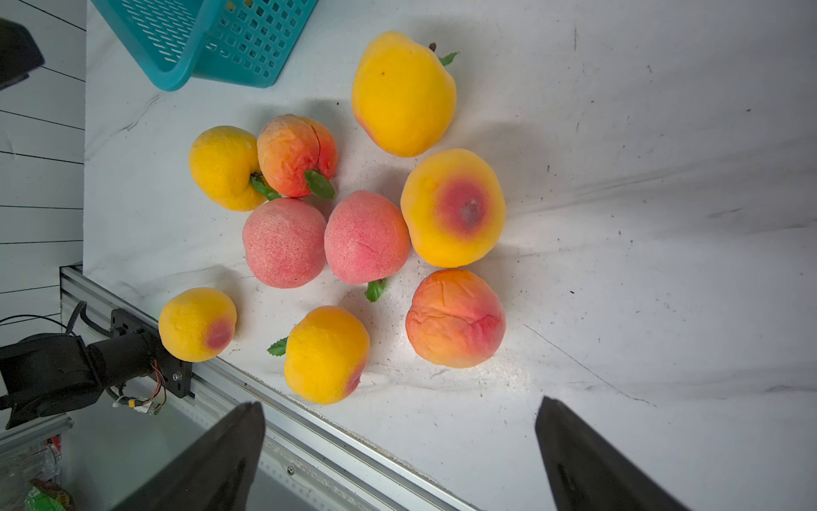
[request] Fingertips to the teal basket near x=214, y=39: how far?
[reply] Around 29 centimeters.
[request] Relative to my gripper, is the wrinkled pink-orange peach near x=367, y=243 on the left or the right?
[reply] Left.
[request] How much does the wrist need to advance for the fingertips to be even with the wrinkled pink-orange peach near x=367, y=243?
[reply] Around 13 centimeters.
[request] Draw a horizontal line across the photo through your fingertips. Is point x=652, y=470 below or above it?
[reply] Below.
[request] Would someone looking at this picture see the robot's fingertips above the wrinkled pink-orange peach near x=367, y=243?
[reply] No.
